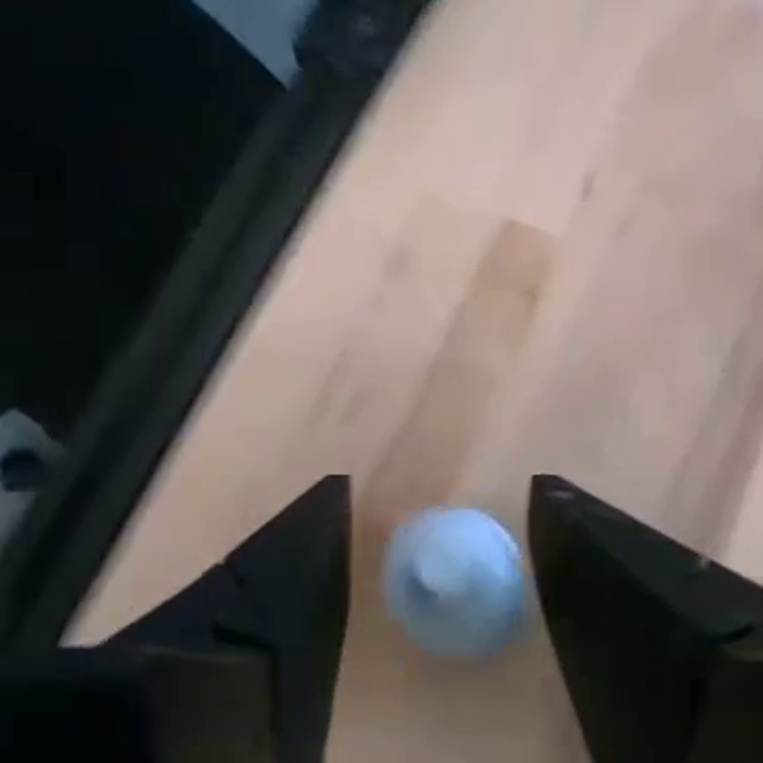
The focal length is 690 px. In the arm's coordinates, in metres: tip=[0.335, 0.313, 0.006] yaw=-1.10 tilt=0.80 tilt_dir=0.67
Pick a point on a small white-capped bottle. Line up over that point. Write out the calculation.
Small white-capped bottle: at (454, 573)
Where the gripper would land: (451, 512)
Error right in the picture: about 0.003 m
Error up in the picture: about -0.015 m
Picture right, in the arm's axes = (cos(yaw), sin(yaw)) = (cos(-1.10), sin(-1.10)) = (0.454, -0.891)
Picture up, in the arm's axes = (-sin(yaw), cos(yaw)) = (0.891, 0.454)
Move = error right * picture right + error up * picture up = 0.003 * (0.454, -0.891) + (-0.015) * (0.891, 0.454) = (-0.012, -0.009) m
New position = tip + move = (0.335, 0.313) + (-0.012, -0.009) = (0.323, 0.304) m
Length of the move = sqrt((-0.012)^2 + (-0.009)^2) = 0.015 m
Lined up before moving (within 0.02 m)? 0.015 < 0.02, so yes
